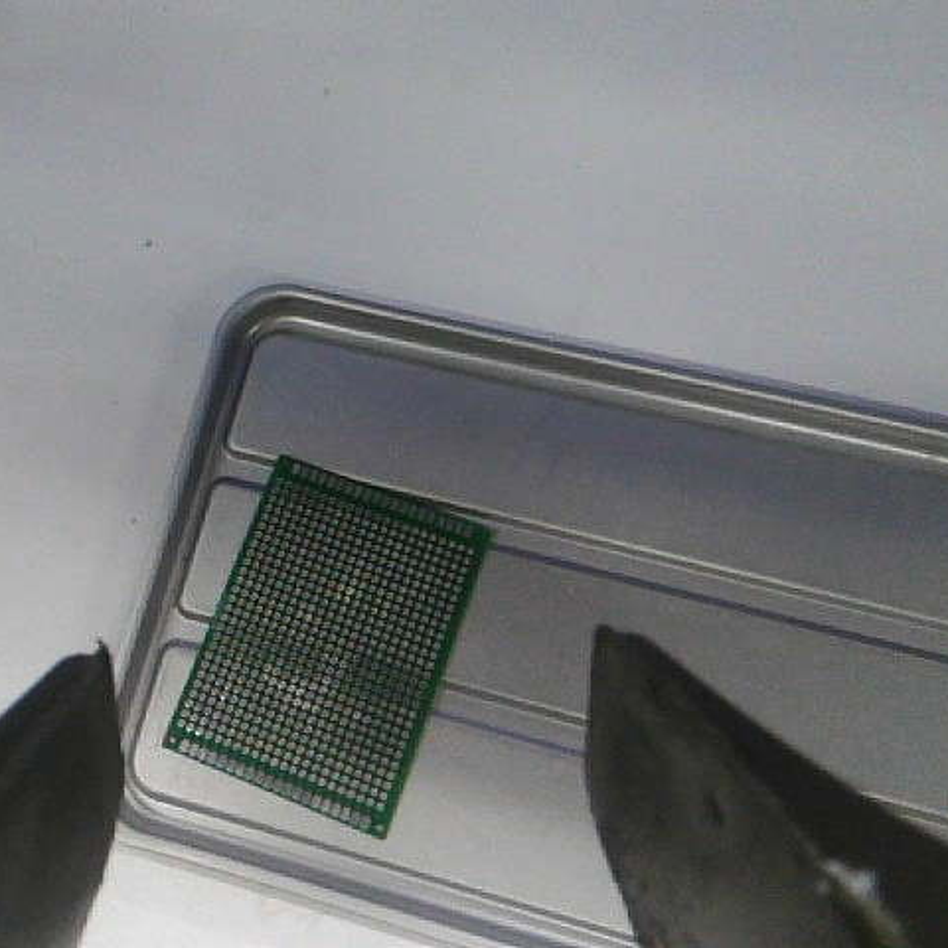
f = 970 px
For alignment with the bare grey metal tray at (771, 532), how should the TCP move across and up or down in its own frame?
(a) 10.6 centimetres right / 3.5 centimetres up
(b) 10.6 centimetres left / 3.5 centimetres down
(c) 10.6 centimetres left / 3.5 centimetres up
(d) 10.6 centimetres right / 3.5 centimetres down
d
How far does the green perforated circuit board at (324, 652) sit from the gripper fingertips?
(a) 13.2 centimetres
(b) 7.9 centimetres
a
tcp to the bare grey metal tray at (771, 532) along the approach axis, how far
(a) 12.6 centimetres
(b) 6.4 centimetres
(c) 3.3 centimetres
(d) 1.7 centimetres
a
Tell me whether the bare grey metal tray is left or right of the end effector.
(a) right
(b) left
a
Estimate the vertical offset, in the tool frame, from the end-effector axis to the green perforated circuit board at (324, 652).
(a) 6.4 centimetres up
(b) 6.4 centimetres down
b
